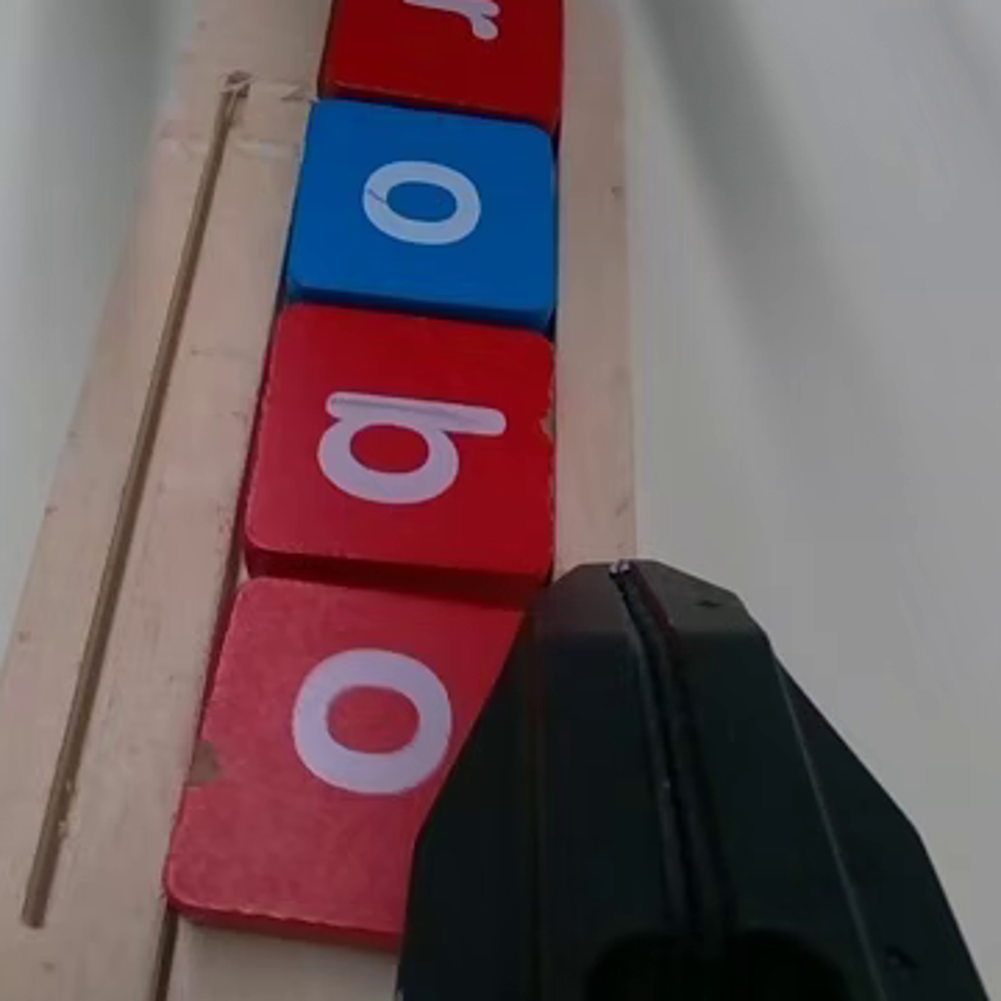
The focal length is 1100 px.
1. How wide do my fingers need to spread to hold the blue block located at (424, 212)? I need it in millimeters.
Around 31 mm across.
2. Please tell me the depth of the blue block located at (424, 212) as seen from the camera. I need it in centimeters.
The camera is 13 cm from the blue block located at (424, 212).
